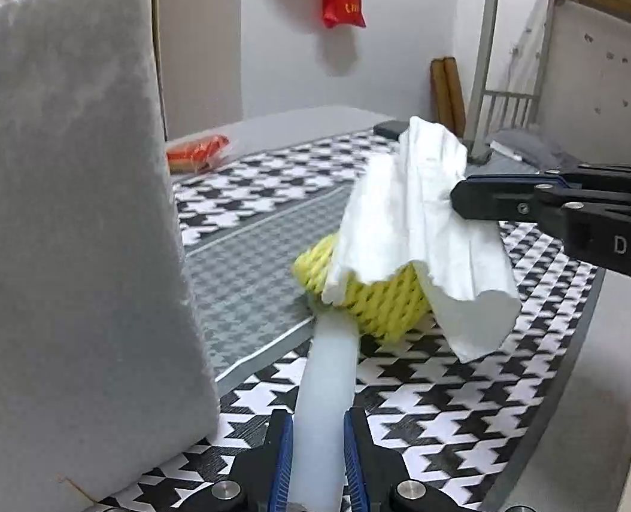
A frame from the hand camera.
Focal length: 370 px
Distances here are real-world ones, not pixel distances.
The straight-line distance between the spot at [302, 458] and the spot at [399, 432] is 5.4 centimetres.
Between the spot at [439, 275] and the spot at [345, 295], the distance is 4.2 centimetres.
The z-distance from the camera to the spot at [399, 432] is 13.5 centimetres.
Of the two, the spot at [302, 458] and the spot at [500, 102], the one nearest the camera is the spot at [302, 458].
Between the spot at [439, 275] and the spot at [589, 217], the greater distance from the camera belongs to the spot at [439, 275].
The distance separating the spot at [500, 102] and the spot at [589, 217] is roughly 165.5 centimetres.
